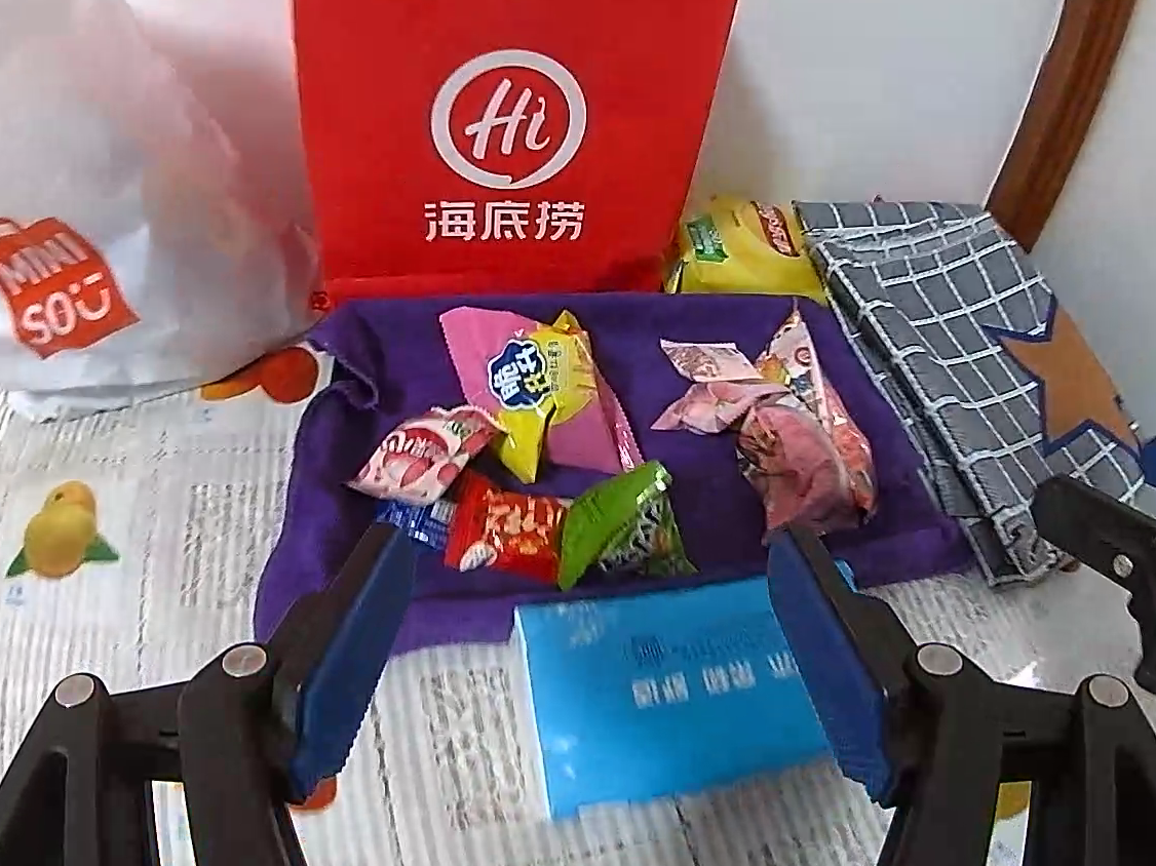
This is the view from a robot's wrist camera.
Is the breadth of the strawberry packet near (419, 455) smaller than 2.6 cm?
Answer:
no
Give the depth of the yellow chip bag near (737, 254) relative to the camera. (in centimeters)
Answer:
It's about 45.6 cm away.
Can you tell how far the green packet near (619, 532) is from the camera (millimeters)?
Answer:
Depth: 269 mm.
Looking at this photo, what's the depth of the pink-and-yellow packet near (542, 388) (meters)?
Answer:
The camera is 0.321 m from the pink-and-yellow packet near (542, 388).
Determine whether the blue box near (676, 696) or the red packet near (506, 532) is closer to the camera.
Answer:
The blue box sits closer.
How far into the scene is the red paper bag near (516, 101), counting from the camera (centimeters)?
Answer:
Close to 31.2 cm.
